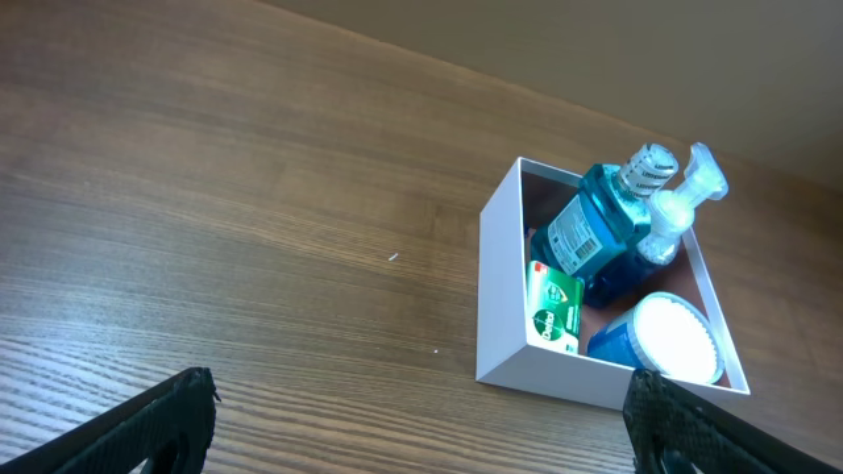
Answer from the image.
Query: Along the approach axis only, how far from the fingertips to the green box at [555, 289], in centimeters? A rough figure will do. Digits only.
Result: 25
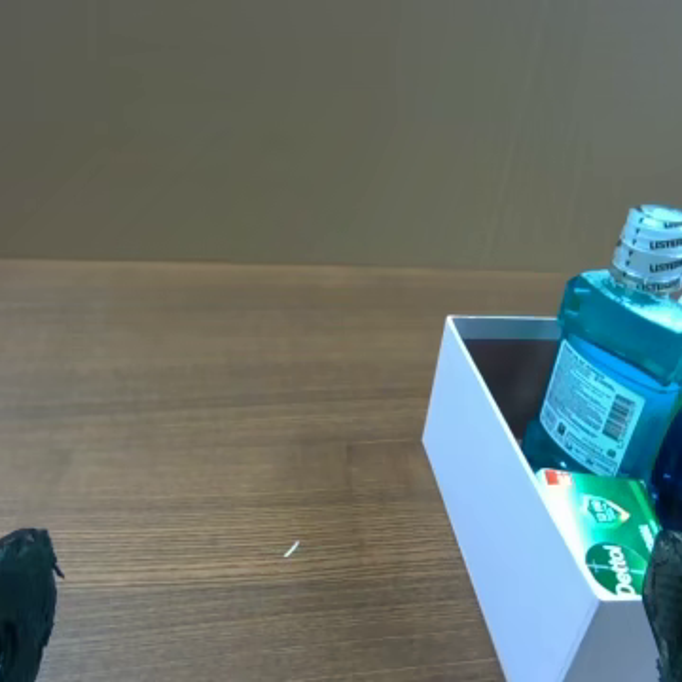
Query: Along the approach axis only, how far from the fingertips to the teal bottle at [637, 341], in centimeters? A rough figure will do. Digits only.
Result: 19
